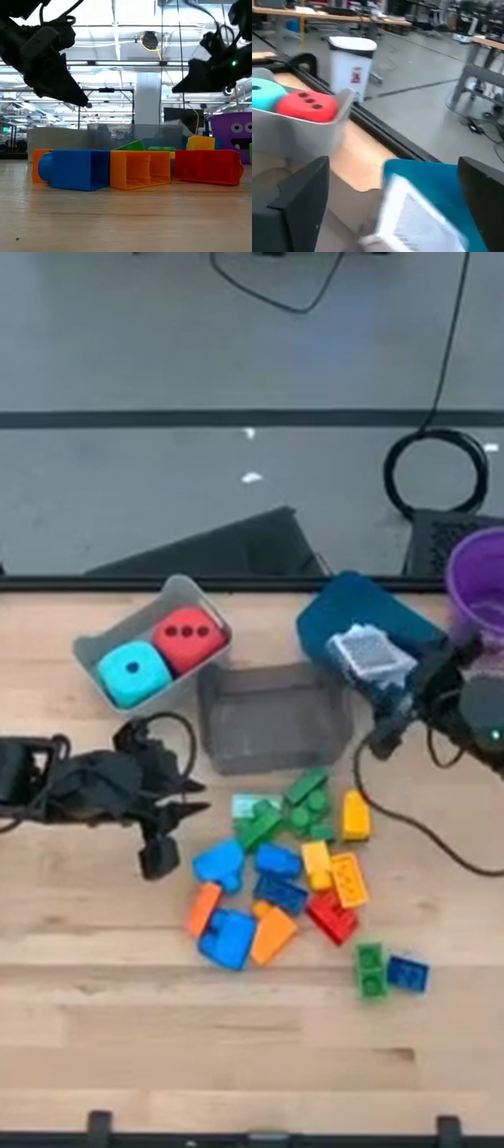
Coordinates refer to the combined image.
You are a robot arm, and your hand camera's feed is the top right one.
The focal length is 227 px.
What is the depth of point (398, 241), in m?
0.199
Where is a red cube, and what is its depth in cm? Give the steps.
Location: (306, 105)
Edges: (281, 99), (337, 111)
Size in pixels = sqrt((337 - 281)**2 + (111 - 99)**2) = 57 px
Actual size ~ 8.3 cm
Distance = focal length * actual size / size in pixels = 227 * 8.3 / 57 = 33.1 cm
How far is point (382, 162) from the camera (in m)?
0.381
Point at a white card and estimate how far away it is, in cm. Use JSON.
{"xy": [408, 209], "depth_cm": 23.3}
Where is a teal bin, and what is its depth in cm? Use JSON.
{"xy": [443, 183], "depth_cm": 30.0}
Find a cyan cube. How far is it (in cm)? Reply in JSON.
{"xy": [254, 91], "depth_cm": 33.5}
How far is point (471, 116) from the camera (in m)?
2.567
